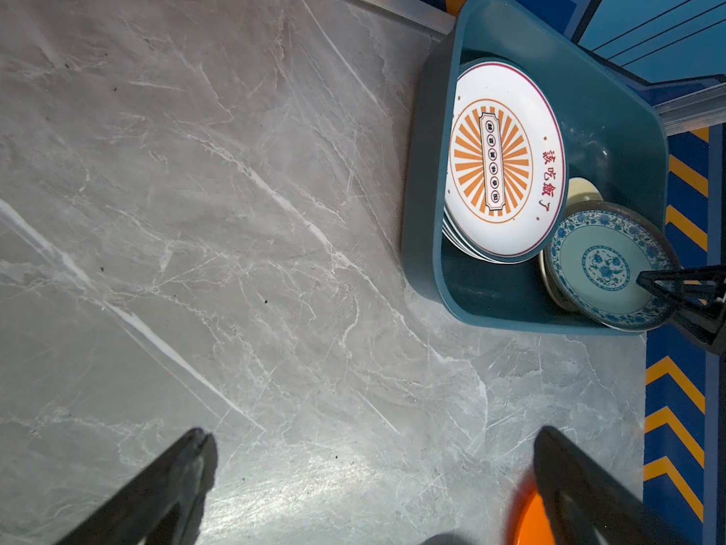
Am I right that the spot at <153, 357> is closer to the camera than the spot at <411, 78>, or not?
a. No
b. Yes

b.

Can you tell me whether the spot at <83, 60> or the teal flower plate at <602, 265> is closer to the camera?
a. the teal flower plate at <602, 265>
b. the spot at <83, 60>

b.

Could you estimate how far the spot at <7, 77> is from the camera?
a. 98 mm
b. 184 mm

b.

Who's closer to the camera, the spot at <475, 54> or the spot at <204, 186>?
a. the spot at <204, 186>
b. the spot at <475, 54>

a.

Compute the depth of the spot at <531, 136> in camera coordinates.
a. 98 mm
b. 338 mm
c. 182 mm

b.

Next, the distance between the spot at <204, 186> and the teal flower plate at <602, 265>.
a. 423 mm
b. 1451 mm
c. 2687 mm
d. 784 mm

a.

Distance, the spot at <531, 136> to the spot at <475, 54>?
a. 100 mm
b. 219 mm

a.

